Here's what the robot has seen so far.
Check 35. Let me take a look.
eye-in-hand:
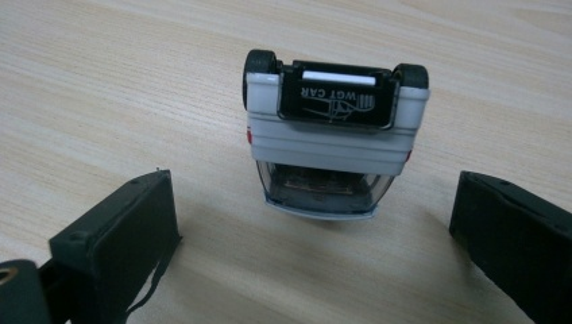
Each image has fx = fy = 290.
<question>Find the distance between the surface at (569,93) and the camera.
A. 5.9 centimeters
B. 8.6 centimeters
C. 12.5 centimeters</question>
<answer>C. 12.5 centimeters</answer>
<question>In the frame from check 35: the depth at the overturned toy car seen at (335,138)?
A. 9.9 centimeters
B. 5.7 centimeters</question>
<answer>B. 5.7 centimeters</answer>
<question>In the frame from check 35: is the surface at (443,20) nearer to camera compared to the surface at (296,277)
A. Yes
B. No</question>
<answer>B. No</answer>
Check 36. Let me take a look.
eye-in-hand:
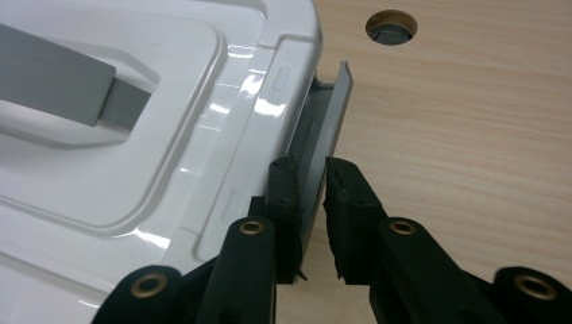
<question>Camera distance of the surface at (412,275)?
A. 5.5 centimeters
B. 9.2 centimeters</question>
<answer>A. 5.5 centimeters</answer>
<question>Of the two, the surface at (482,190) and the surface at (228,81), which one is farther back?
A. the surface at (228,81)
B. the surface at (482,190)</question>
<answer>B. the surface at (482,190)</answer>
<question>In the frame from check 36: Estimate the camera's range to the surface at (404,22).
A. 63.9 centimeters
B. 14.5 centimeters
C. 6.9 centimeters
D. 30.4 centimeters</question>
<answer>D. 30.4 centimeters</answer>
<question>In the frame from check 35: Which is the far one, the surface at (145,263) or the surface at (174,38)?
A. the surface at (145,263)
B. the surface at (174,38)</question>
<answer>B. the surface at (174,38)</answer>
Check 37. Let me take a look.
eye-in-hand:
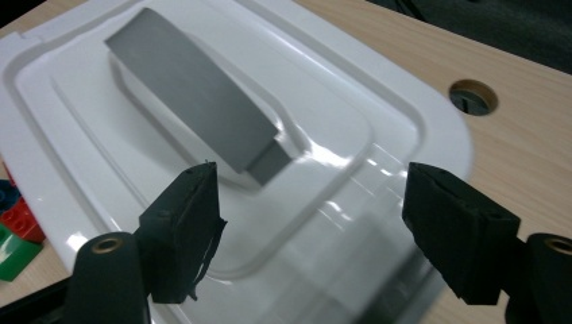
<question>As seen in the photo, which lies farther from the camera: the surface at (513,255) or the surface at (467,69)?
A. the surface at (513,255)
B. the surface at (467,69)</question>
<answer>B. the surface at (467,69)</answer>
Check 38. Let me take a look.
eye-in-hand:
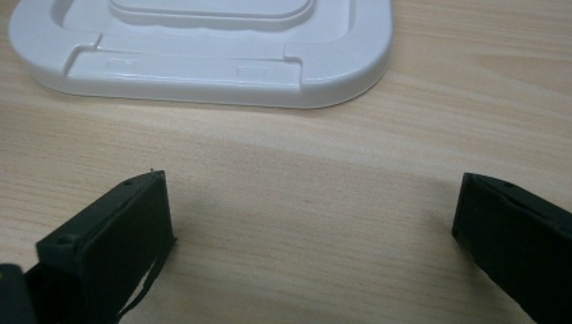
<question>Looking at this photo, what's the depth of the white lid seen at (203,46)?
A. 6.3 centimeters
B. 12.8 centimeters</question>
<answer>B. 12.8 centimeters</answer>
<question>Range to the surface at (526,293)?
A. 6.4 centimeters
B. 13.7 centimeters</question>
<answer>A. 6.4 centimeters</answer>
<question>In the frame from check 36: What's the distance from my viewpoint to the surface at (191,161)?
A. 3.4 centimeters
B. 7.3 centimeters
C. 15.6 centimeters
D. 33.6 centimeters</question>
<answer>C. 15.6 centimeters</answer>
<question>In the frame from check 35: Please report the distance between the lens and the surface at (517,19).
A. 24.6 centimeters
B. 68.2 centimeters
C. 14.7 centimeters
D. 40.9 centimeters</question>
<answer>C. 14.7 centimeters</answer>
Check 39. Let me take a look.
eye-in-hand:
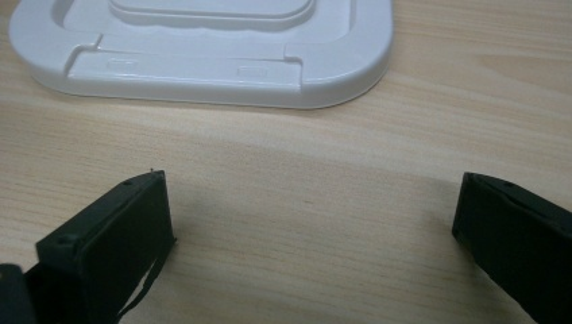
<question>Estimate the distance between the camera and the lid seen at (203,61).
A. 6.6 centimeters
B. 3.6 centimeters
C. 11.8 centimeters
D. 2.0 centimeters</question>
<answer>C. 11.8 centimeters</answer>
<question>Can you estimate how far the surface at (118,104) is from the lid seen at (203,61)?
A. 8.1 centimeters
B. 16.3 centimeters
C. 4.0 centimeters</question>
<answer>C. 4.0 centimeters</answer>
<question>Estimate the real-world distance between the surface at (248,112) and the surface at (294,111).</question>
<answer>1.9 centimeters</answer>
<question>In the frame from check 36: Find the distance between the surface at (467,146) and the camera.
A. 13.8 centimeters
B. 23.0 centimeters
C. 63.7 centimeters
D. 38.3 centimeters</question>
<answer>B. 23.0 centimeters</answer>
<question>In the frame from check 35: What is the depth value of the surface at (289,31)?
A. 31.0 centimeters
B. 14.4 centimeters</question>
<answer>B. 14.4 centimeters</answer>
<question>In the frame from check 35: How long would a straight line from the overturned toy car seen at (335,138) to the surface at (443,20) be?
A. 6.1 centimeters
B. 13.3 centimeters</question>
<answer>B. 13.3 centimeters</answer>
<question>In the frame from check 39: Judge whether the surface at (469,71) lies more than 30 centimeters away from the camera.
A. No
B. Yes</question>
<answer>A. No</answer>
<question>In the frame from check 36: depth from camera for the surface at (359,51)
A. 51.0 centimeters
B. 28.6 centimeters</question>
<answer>B. 28.6 centimeters</answer>
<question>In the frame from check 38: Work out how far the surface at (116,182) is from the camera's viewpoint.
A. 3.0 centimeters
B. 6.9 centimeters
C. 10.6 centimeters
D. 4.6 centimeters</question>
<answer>C. 10.6 centimeters</answer>
